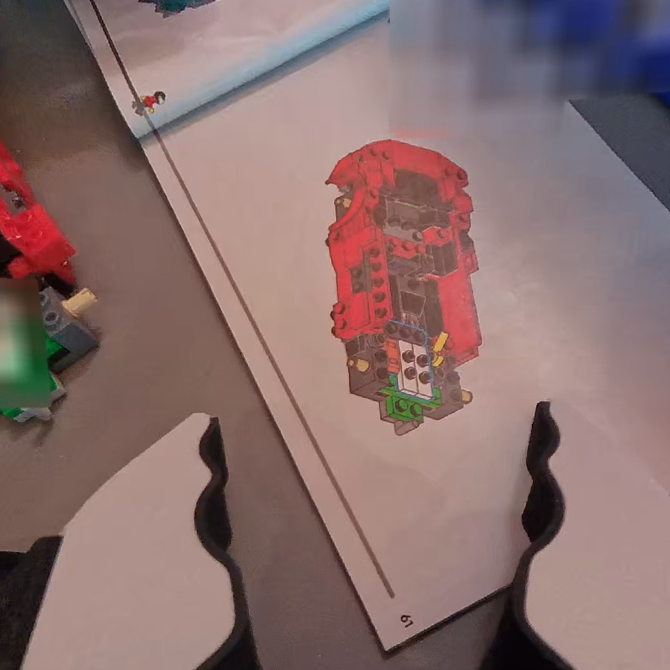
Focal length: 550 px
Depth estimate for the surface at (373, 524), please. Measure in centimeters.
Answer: Approximately 13.4 centimeters.
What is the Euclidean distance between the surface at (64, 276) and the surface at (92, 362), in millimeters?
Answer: It comes to 30 millimeters.
